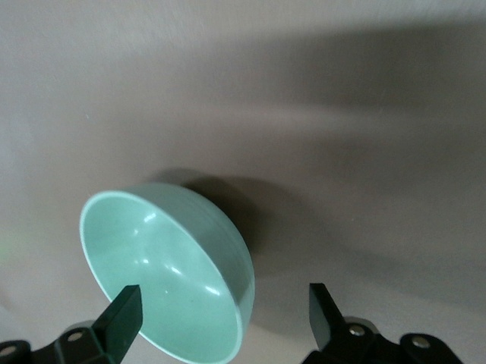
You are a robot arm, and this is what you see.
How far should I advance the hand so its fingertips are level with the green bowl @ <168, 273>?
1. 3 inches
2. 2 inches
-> 1
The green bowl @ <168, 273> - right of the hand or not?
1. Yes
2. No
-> 2
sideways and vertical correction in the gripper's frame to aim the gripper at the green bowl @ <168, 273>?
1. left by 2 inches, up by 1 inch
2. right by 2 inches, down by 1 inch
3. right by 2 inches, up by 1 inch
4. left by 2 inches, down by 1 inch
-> 4
